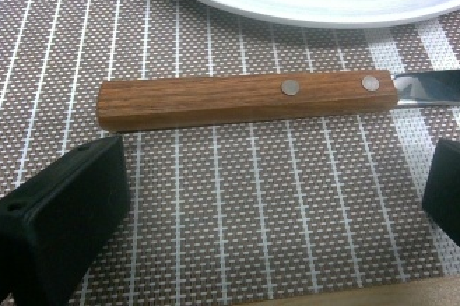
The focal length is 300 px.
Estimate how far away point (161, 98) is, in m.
0.096
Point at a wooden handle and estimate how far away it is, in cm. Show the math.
Pixel: (141, 105)
Opposite edges: (96, 107), (396, 92)
Size in the image = √((396 − 96)² + (107 − 92)²) = 300 px
True size ≈ 9.7 cm
Distance from the camera = focal length × true size / size in the image = 300 × 9.7 / 300 = 9.7 cm
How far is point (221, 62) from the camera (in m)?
0.117
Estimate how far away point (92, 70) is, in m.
0.115
